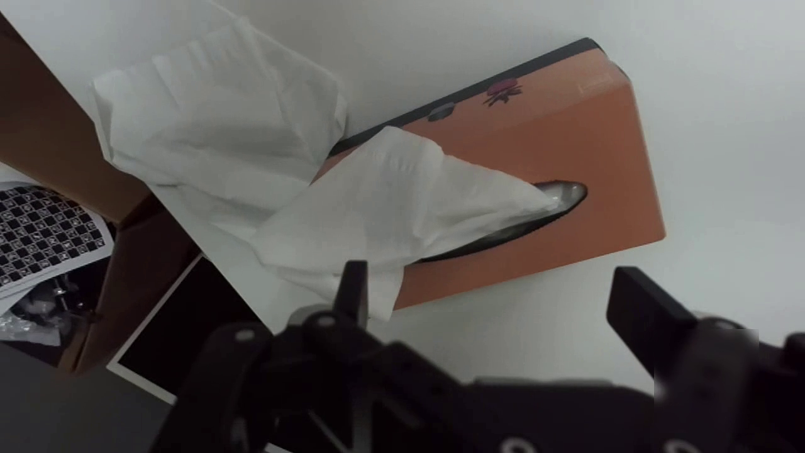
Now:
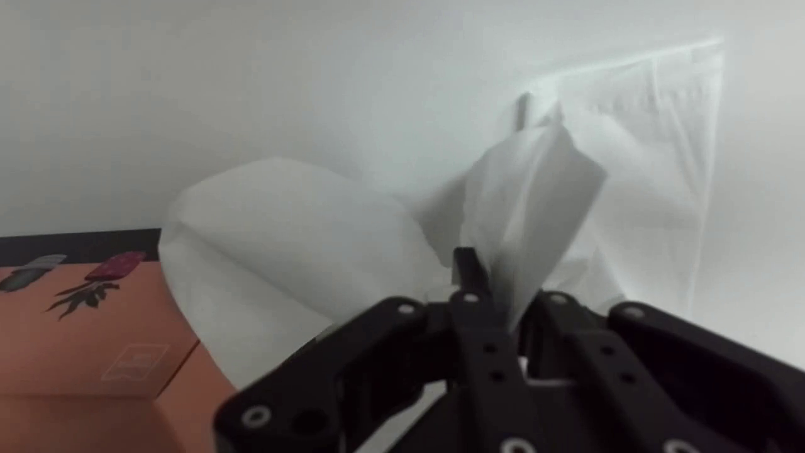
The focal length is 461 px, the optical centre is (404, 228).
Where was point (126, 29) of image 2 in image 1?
out of view
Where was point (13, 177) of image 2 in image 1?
[390, 74]
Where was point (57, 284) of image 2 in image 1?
[472, 106]
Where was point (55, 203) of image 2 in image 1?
[418, 85]
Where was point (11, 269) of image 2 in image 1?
[423, 120]
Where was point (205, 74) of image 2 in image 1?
out of view
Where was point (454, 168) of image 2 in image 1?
out of view
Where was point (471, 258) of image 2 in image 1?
on the gripper
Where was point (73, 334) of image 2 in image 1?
[529, 100]
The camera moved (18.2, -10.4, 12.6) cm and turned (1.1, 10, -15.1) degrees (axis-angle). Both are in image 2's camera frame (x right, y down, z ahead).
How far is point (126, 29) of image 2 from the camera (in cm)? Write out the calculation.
Match in image 1: out of view, so can't triangulate
Estimated depth: about 22.0 cm
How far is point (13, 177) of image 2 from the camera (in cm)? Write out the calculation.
Match in image 1: (390, 74)
Lens distortion: small
Corrected for the turn = (390, 74) rotated by (-1.1, -10, 15.1) degrees = (350, 73)
Disparity in x = 350 - 13 = 337 px
Pixels from centre = 350 - 404 = -54 px
Depth = (focal length * move right - pixels from centre * move ahead) / disparity = (461 * 18.2 - (-54) * 12.6) / 337 = (8390.2 - (-680.4)) / 337 = 9070.6 / 337 = 26.9 cm
